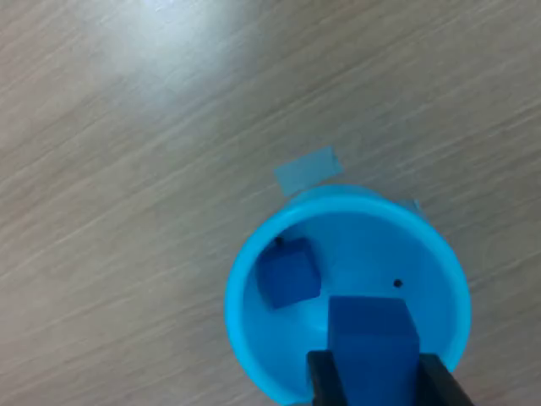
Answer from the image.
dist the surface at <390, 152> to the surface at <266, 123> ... 7 centimeters
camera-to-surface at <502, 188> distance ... 27 centimeters
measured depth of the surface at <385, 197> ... 27 centimeters
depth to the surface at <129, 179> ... 28 centimeters
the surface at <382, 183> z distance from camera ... 27 centimeters
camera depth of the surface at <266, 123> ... 27 centimeters
